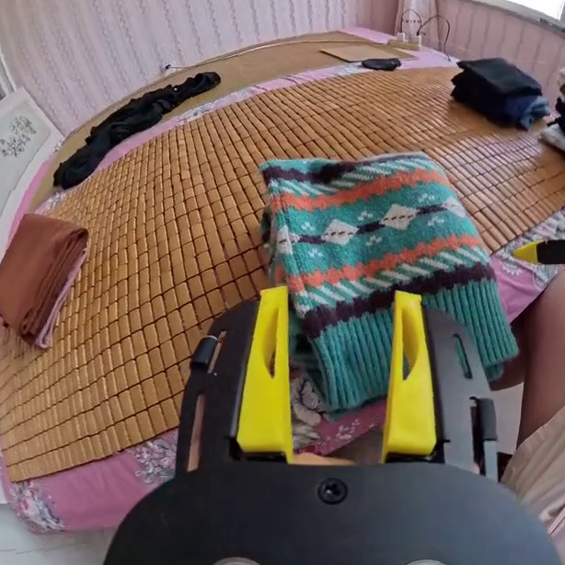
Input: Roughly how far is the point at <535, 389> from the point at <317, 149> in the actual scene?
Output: 0.629 metres
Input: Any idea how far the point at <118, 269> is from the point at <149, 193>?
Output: 0.207 metres
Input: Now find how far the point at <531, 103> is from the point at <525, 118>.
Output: 0.058 metres
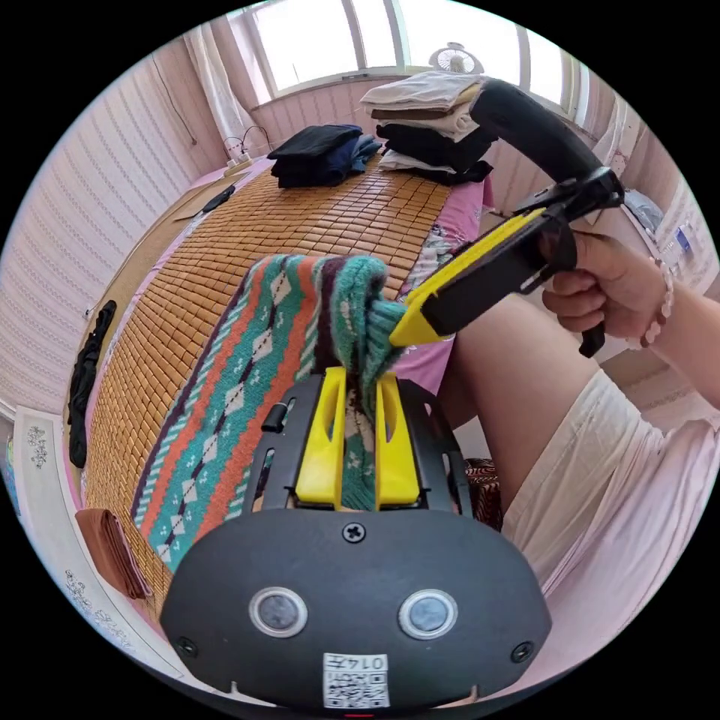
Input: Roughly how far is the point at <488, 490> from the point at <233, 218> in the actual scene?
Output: 1.024 metres
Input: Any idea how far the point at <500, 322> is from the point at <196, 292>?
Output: 0.637 metres
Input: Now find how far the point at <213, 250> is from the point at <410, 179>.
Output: 0.599 metres
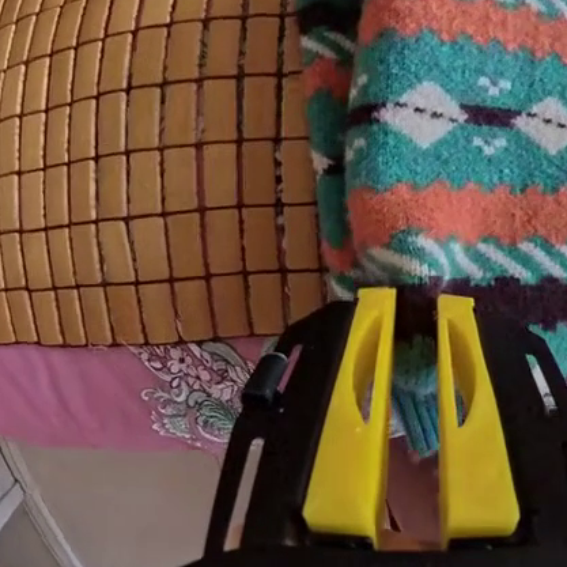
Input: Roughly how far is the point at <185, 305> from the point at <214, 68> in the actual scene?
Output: 0.148 metres
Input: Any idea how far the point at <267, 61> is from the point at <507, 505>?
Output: 0.250 metres
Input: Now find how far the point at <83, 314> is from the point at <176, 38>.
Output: 0.189 metres
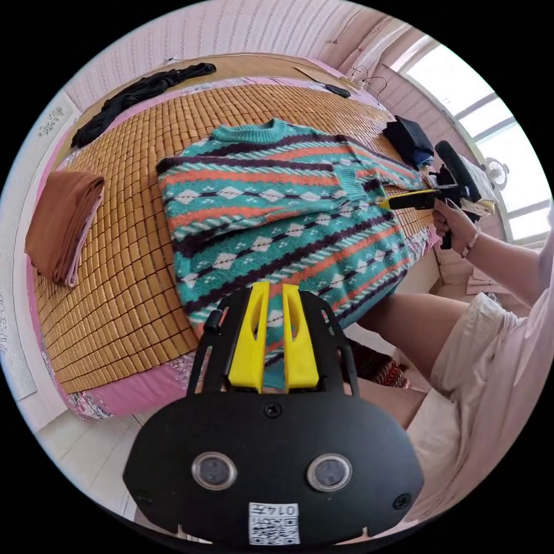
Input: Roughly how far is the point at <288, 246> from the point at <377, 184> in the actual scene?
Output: 0.347 metres
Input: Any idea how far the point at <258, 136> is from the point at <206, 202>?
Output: 0.219 metres
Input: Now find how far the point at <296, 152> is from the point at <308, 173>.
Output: 0.080 metres
